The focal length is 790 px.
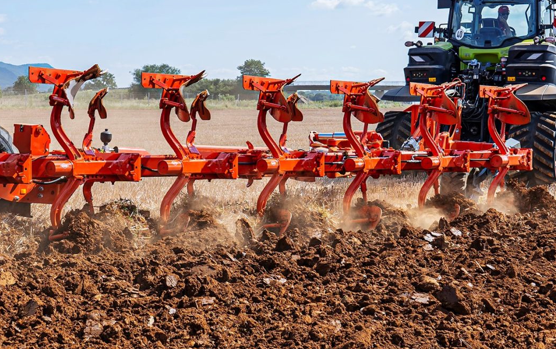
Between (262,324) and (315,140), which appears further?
(315,140)

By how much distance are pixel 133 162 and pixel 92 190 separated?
4.37 m

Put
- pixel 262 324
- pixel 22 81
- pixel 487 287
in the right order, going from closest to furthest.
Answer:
1. pixel 262 324
2. pixel 487 287
3. pixel 22 81

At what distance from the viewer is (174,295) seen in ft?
13.2

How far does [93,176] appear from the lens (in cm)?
525

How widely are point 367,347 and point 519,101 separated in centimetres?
548

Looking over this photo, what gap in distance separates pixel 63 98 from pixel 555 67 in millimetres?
6651

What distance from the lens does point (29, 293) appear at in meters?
3.88

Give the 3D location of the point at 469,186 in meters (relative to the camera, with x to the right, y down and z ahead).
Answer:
(2.13, 0.14, 9.21)

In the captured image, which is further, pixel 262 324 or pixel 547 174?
pixel 547 174

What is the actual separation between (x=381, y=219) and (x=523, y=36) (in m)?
4.71

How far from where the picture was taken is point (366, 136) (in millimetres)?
7849

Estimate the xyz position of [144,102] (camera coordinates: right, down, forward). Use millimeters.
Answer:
(-5945, -3221, 34989)

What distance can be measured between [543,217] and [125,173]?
13.2ft

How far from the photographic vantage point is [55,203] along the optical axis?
534 cm

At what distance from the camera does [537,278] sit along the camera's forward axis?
502 centimetres

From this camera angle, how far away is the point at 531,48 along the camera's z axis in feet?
32.2

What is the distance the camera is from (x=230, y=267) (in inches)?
183

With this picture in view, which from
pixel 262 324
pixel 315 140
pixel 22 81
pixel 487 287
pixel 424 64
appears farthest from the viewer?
pixel 22 81

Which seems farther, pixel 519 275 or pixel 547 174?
pixel 547 174

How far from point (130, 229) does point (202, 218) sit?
61 cm

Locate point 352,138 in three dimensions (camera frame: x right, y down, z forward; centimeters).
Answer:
(63, -31, 686)

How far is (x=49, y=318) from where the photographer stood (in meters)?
3.54
